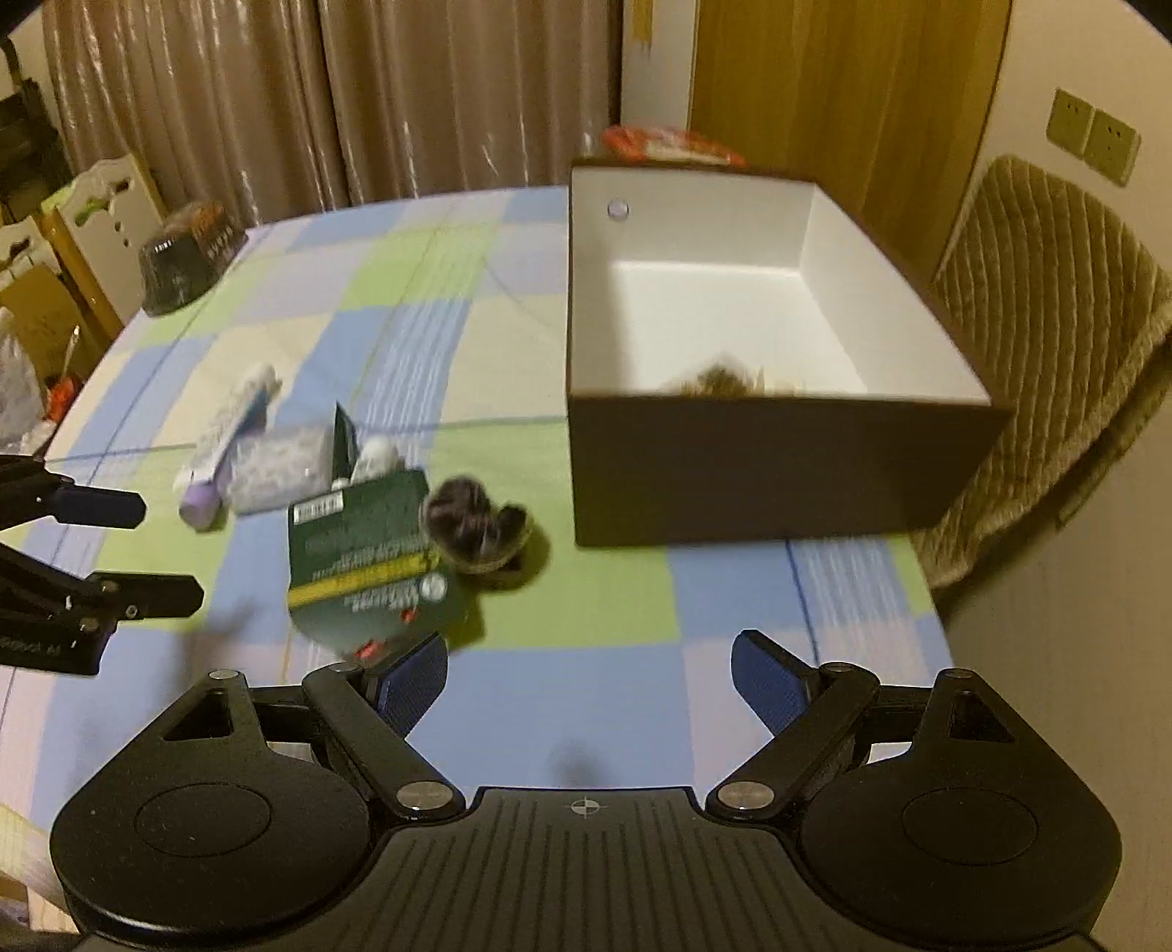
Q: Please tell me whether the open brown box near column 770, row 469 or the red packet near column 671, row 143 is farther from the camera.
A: the red packet
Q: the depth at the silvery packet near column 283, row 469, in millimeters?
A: Maybe 336 mm.
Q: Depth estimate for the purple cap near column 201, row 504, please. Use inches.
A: About 12.3 in.
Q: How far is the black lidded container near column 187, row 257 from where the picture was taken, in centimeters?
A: That's 49.7 cm.
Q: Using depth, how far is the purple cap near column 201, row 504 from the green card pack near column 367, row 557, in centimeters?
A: Estimated: 15.7 cm.
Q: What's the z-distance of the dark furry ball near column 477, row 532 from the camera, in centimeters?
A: Roughly 28.2 cm from the viewpoint.
